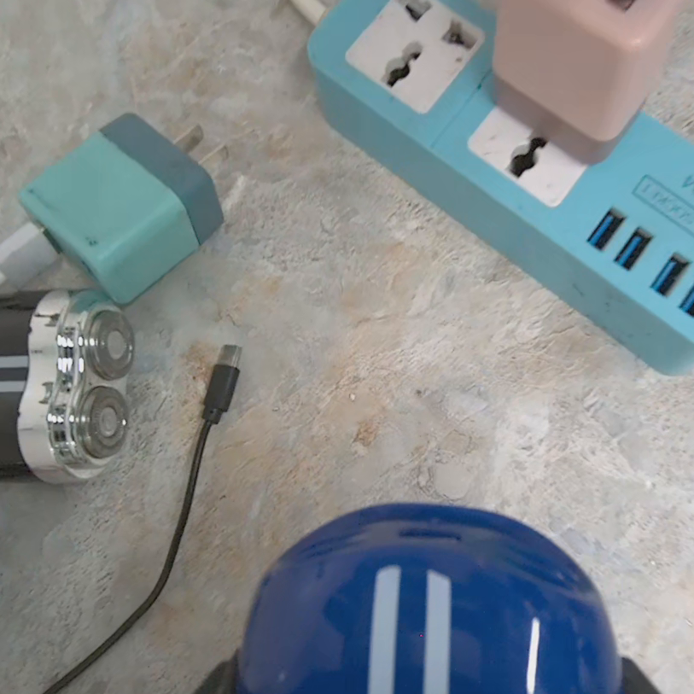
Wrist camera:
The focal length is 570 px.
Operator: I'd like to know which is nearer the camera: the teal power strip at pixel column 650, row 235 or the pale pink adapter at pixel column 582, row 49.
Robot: pale pink adapter
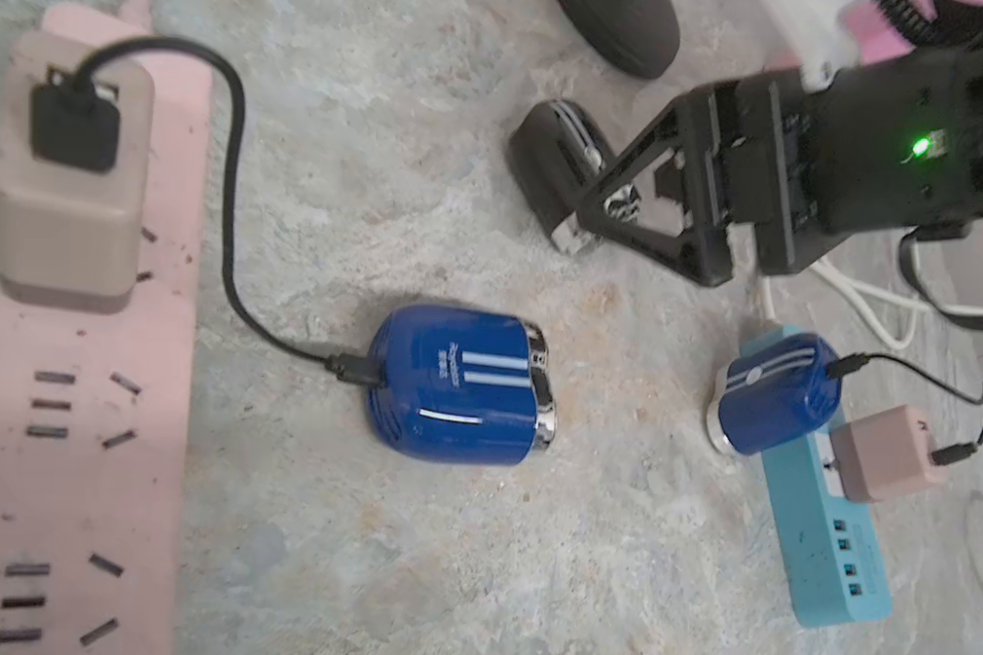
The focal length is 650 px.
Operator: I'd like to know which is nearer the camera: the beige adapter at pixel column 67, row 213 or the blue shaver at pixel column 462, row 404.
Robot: beige adapter
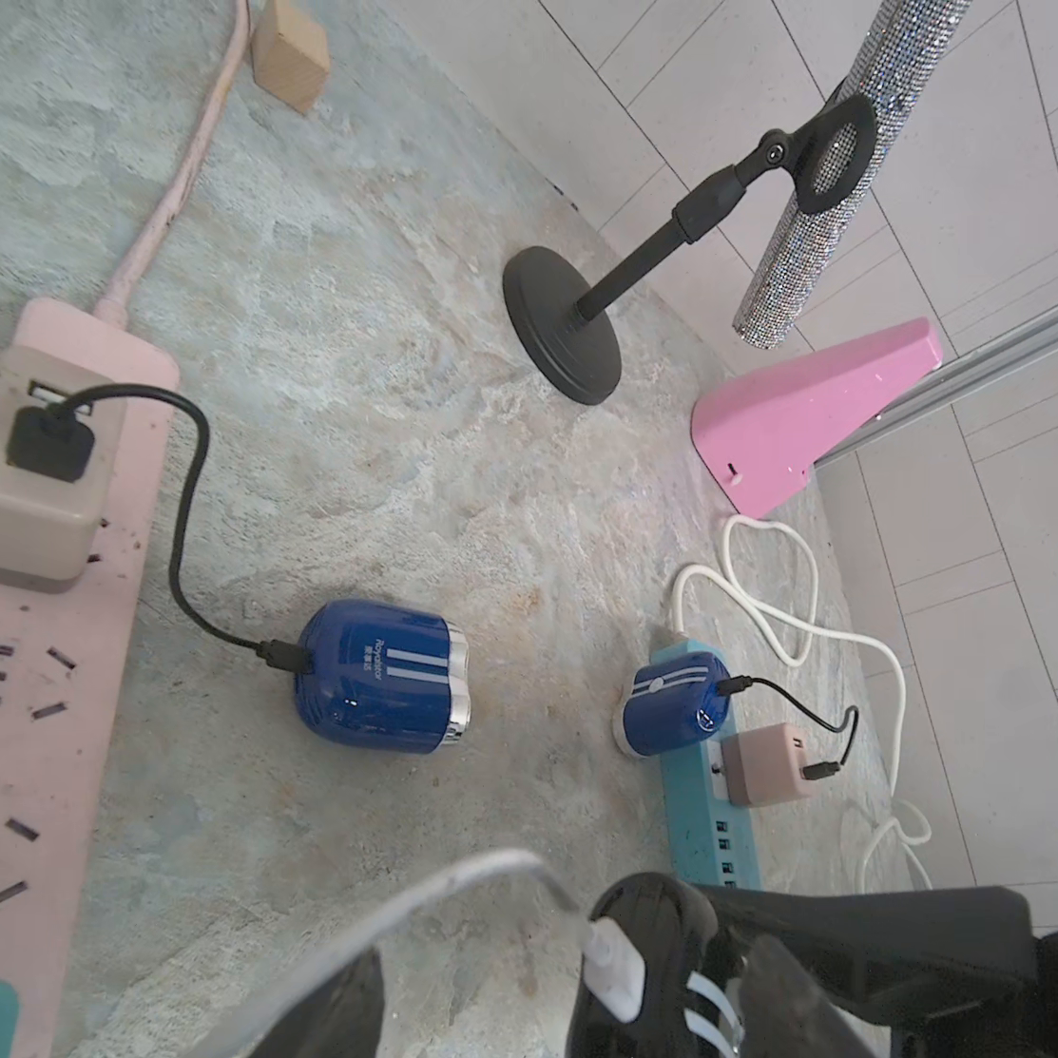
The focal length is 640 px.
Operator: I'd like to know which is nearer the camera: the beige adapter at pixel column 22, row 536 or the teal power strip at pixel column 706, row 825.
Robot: beige adapter
